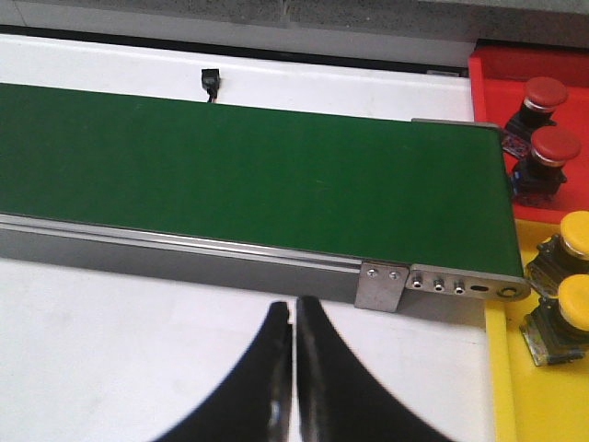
the yellow tray @ [543, 396] vs the red tray @ [493, 87] nearer	yellow tray
the spot at pixel [285, 282] vs the spot at pixel [333, 377] nearer	spot at pixel [333, 377]
depth reading for the spot at pixel [91, 427] (centimeters)	32
